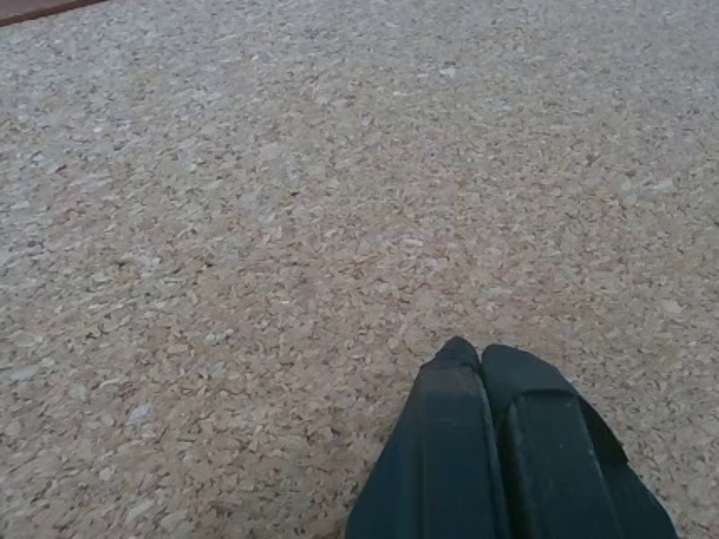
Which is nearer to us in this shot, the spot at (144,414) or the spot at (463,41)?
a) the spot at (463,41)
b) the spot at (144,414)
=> b) the spot at (144,414)
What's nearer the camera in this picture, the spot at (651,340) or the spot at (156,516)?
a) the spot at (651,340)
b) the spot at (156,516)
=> b) the spot at (156,516)
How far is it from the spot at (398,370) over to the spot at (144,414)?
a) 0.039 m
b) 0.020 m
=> a) 0.039 m
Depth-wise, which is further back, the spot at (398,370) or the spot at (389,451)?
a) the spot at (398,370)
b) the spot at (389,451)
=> a) the spot at (398,370)
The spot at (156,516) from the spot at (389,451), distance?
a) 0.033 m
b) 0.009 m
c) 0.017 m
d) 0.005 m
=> a) 0.033 m
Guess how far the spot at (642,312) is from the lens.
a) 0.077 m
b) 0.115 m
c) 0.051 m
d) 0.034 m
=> b) 0.115 m
